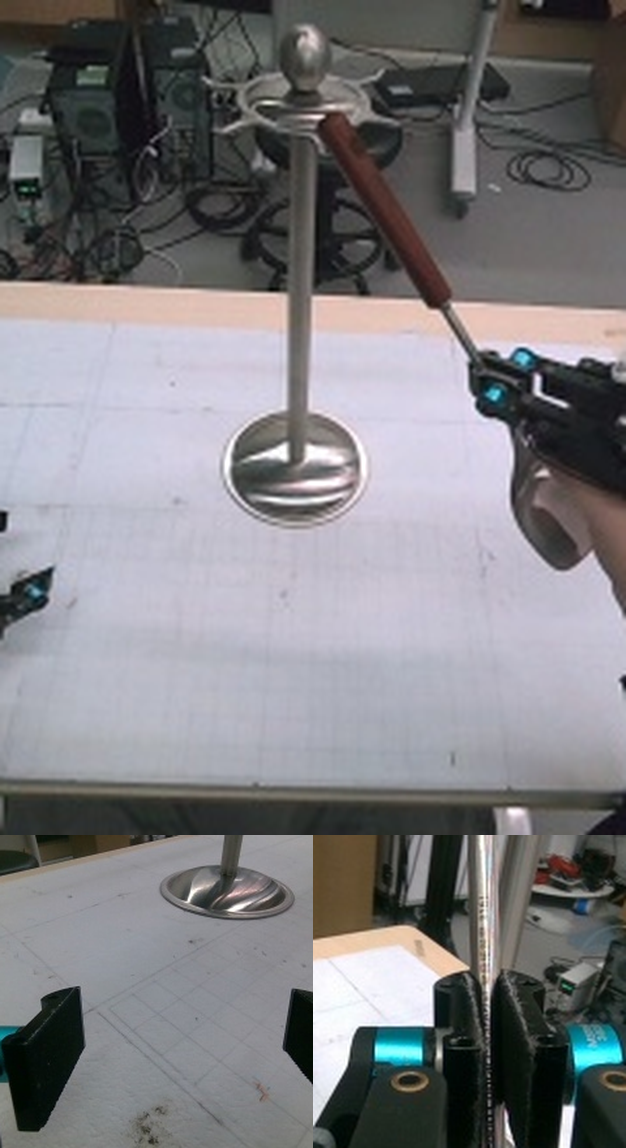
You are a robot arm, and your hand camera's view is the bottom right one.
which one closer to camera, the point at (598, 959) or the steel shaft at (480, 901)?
steel shaft at (480, 901)
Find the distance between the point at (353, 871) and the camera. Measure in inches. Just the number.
79.7
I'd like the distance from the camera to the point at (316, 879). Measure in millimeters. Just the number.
1947
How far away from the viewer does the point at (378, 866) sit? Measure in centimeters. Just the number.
230.1
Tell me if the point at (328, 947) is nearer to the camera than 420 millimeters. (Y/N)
N
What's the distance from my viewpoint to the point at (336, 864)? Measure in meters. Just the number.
1.966
